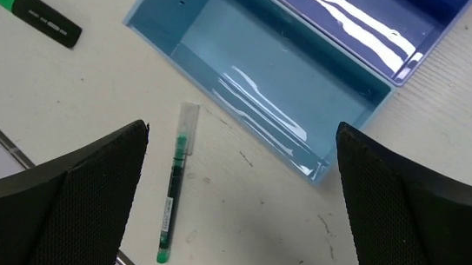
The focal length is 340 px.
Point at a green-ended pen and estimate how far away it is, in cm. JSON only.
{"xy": [189, 109], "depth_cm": 29.3}
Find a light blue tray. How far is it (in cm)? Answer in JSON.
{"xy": [270, 69], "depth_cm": 27.8}
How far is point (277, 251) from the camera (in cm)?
27.6
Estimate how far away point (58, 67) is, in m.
0.335
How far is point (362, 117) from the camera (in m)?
0.252
